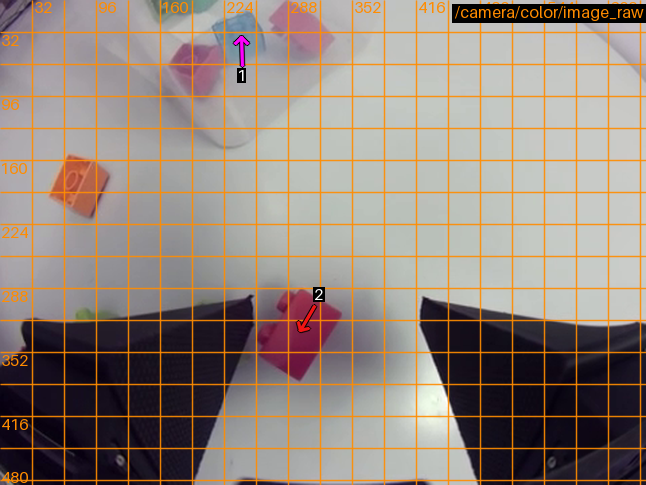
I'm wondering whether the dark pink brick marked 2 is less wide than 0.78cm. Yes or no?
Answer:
No
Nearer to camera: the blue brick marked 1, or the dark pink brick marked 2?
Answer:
dark pink brick
